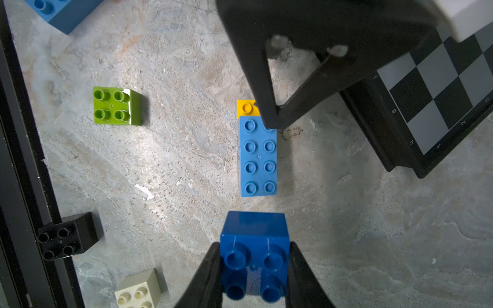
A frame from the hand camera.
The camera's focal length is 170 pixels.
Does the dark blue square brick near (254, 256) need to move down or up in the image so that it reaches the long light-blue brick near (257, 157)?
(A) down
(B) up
B
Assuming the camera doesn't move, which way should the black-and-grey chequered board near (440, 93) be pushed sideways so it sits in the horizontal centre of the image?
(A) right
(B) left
B
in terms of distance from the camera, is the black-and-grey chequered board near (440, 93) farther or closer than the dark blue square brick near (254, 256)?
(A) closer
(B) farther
B
